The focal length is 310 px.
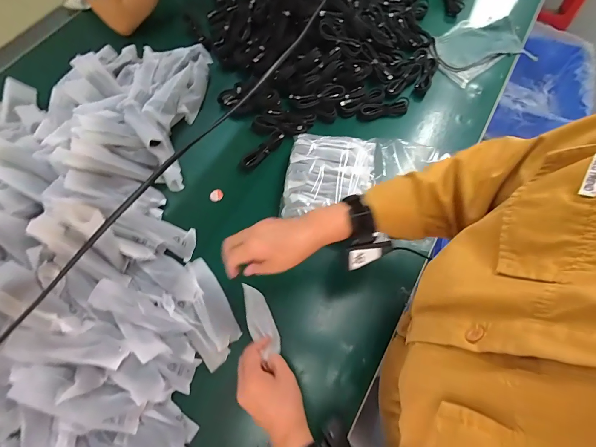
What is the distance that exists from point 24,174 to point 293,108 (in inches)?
19.43

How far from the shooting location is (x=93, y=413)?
1.388 feet

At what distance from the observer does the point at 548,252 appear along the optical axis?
21.2 centimetres

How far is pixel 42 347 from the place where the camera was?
42.8 centimetres

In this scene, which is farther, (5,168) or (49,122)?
(49,122)

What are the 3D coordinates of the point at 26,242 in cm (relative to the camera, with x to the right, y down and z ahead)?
(-42.0, 2.9, 50.3)

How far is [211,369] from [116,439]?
0.15m

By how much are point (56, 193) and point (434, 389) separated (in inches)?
22.31

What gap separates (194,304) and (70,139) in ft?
1.13

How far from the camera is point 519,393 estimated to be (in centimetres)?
17.0

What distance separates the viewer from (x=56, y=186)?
1.666ft

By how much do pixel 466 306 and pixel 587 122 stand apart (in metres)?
0.19

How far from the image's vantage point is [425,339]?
0.837ft

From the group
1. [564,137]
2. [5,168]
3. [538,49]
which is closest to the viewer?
[564,137]

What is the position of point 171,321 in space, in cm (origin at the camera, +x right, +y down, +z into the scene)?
(-19.6, 15.3, 50.0)

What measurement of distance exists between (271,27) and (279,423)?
2.359 feet

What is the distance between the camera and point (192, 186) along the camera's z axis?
24.97 inches

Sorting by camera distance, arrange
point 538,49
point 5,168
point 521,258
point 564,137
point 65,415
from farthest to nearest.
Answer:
point 538,49, point 5,168, point 65,415, point 564,137, point 521,258

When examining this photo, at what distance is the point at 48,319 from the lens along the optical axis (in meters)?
0.43

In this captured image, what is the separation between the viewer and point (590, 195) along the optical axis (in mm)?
198

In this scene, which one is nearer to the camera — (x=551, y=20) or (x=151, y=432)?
(x=151, y=432)

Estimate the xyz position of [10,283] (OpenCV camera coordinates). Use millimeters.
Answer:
(-395, 82, 449)
